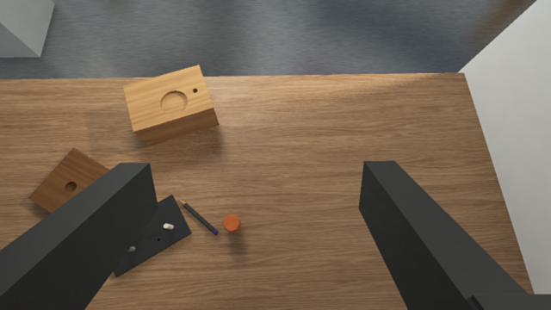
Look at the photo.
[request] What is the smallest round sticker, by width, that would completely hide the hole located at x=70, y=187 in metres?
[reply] roughly 0.018 m
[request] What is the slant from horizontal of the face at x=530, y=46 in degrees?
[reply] roughly 90°
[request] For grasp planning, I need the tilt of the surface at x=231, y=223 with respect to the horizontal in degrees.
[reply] roughly 0°
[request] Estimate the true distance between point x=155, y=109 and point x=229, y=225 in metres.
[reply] roughly 0.217 m
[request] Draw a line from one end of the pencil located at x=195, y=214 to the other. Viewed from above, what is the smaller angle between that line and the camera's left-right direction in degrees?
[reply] roughly 39°
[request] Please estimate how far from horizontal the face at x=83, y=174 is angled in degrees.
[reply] roughly 0°
